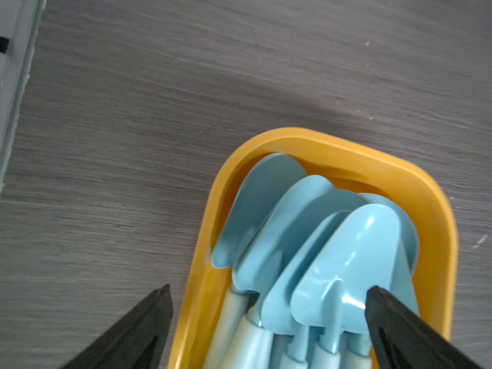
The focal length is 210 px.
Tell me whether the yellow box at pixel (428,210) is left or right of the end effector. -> right
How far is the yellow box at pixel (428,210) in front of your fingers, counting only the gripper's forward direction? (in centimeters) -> 5.7 cm
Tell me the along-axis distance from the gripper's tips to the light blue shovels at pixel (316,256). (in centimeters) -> 3.1 cm
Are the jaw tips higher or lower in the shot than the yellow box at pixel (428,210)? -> lower
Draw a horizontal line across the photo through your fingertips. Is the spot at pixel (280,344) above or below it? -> below
